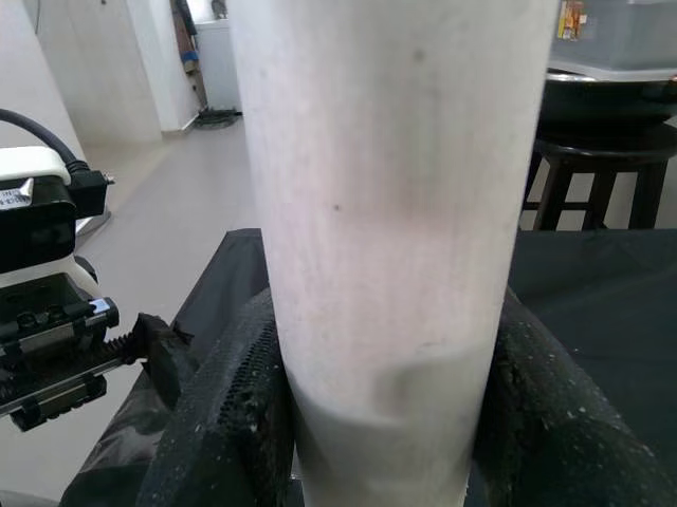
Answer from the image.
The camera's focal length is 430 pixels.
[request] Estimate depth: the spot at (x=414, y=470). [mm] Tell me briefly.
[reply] The spot at (x=414, y=470) sits about 68mm away.
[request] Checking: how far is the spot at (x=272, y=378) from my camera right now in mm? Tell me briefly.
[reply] I'd say 63mm.
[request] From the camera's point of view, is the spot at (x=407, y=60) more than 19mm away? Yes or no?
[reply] yes
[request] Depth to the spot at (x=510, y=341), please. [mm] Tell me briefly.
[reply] 65mm or so.
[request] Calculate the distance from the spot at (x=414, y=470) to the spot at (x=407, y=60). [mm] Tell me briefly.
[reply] It's about 60mm.
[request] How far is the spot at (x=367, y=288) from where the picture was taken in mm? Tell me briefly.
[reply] Maybe 53mm.
